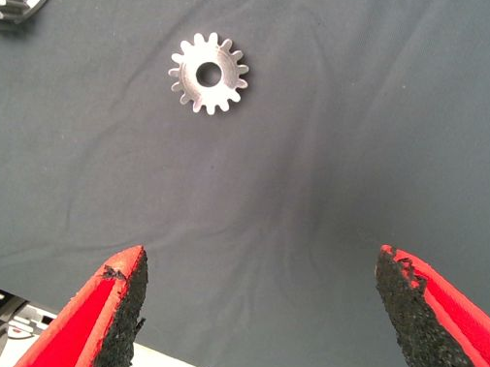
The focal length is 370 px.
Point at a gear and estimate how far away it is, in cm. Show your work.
Location: (202, 52)
Opposite edges: (181, 44), (233, 101)
Size in the image = √((233 − 181)² + (101 − 44)²) = 77 px
Real size ≈ 5.1 cm
Depth = focal length × real size ÷ size in the image = 370 × 5.1 ÷ 77 = 24.5 cm
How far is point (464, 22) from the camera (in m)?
0.24
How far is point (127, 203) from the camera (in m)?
0.29
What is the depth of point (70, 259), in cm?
30.5
